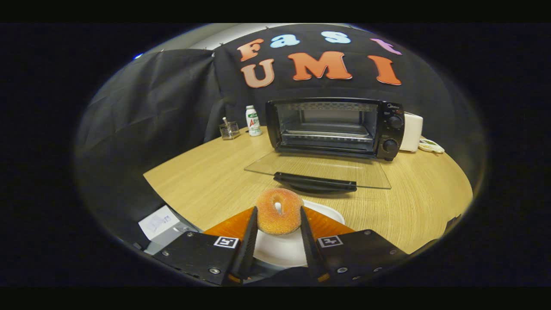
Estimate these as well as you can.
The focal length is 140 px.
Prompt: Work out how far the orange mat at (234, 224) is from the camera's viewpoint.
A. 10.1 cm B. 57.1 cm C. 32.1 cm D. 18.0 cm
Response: A

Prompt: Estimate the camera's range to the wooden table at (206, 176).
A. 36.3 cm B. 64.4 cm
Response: A

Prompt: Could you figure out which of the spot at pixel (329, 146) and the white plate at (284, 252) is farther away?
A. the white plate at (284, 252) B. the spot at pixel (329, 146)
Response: B

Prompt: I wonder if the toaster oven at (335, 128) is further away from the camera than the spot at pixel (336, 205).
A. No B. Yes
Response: B

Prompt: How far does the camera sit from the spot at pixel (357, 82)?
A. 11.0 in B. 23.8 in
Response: B

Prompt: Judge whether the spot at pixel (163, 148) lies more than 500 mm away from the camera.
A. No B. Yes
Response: B

